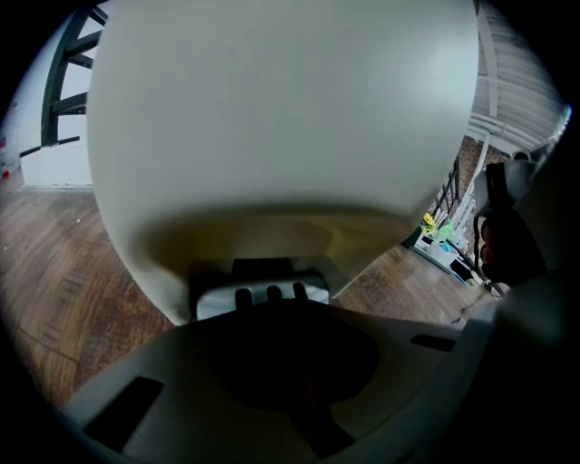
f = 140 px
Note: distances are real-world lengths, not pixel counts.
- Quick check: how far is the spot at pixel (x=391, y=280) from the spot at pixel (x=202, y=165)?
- 33.3 centimeters
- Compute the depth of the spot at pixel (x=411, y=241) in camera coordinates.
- 43.6 centimeters
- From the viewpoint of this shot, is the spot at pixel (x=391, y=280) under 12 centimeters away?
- No
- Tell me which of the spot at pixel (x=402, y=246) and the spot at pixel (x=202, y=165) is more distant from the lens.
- The spot at pixel (x=402, y=246)
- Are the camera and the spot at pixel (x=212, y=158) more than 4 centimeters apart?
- Yes
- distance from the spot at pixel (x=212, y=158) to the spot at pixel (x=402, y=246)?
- 63.2 centimeters
